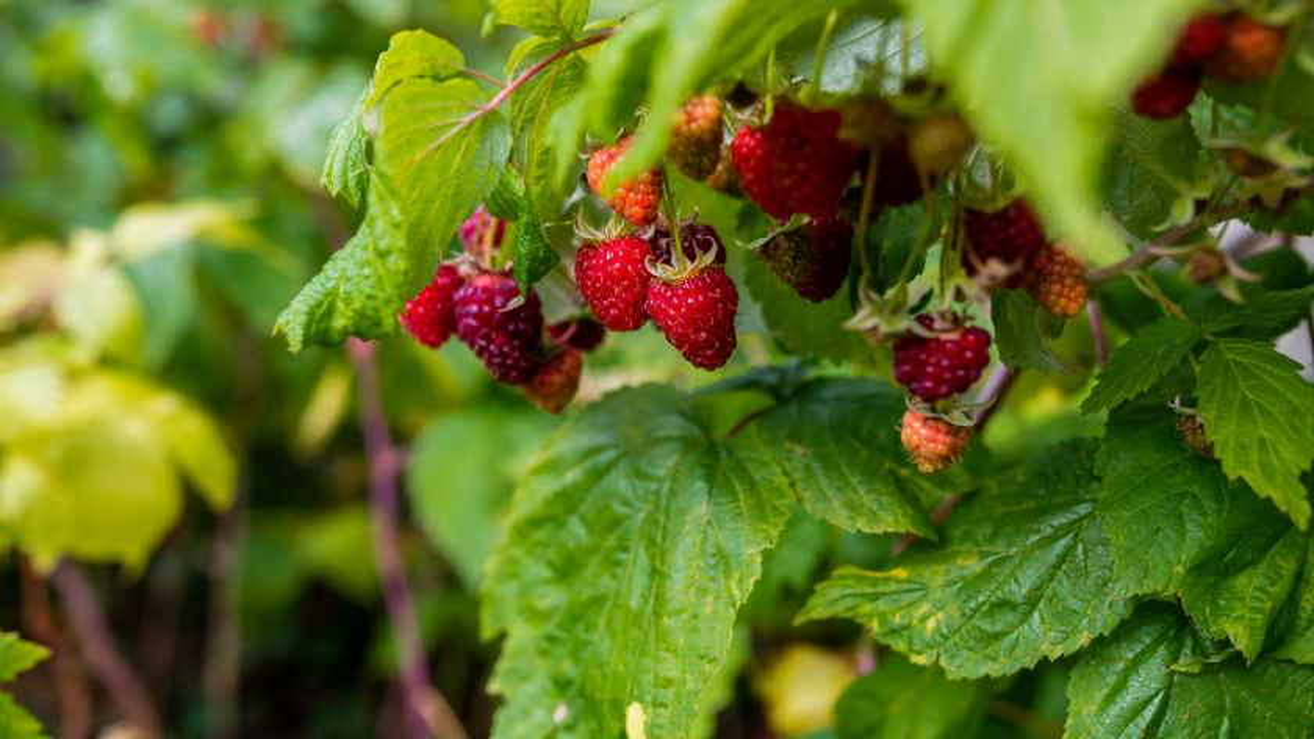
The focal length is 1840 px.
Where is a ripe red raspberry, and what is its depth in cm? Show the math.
Position in the image: (795, 163)
Edge pixels: (731, 154), (854, 168)
Size in the image = sqrt((854 - 731)**2 + (168 - 154)**2) = 124 px
Physical size ~ 2.0 cm
Depth = focal length * physical size / size in the image = 1840 * 2.0 / 124 = 29.7 cm
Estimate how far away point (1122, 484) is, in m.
0.342
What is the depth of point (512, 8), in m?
0.318
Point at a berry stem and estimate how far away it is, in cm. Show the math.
Position in the image: (523, 80)
Edge pixels: (429, 146), (618, 28)
Size in the image = sqrt((618 - 429)**2 + (146 - 28)**2) = 223 px
Physical size ~ 4.0 cm
Depth = focal length * physical size / size in the image = 1840 * 4.0 / 223 = 33.0 cm
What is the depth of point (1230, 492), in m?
0.335
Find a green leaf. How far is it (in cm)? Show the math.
Position in the image: (994, 578)
Edge pixels: (800, 619), (1100, 531)
Size in the image = sqrt((1100 - 800)**2 + (619 - 531)**2) = 313 px
Physical size ~ 6.1 cm
Depth = focal length * physical size / size in the image = 1840 * 6.1 / 313 = 35.9 cm
